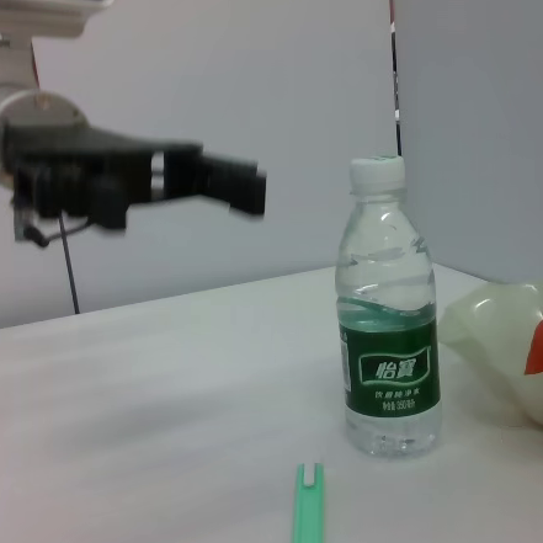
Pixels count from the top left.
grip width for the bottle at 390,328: 5.8 centimetres
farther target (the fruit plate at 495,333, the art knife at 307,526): the fruit plate
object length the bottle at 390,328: 17.7 centimetres
